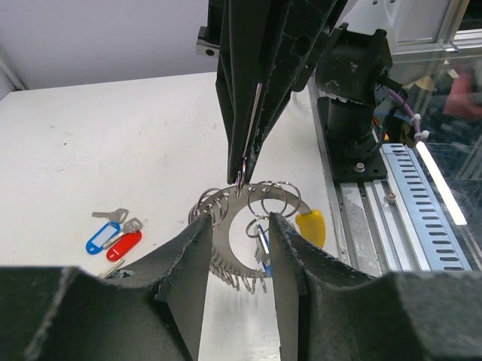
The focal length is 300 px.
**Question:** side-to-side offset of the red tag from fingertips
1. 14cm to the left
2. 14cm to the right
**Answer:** 1. 14cm to the left

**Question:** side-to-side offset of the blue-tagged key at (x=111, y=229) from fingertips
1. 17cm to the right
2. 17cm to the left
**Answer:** 2. 17cm to the left

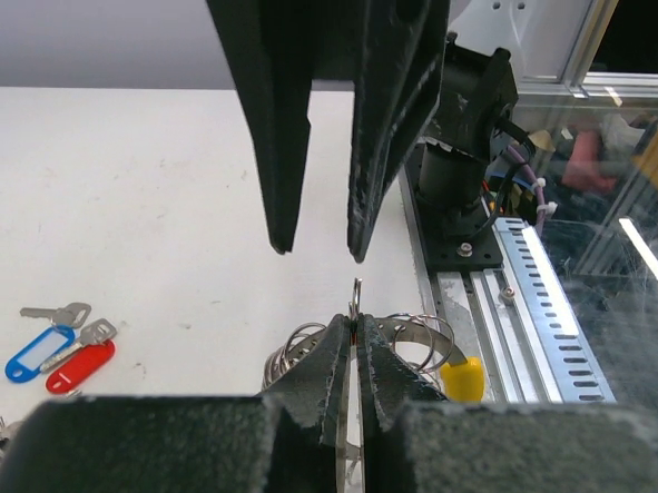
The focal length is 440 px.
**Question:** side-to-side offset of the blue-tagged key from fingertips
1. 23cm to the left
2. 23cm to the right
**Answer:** 1. 23cm to the left

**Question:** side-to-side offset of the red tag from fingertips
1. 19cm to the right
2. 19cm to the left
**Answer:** 2. 19cm to the left

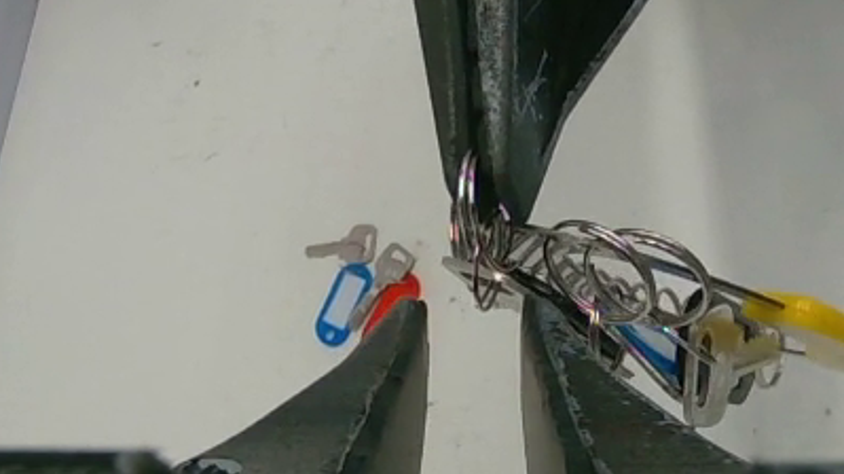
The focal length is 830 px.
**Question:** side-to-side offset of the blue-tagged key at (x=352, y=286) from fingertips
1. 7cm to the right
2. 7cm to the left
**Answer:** 2. 7cm to the left

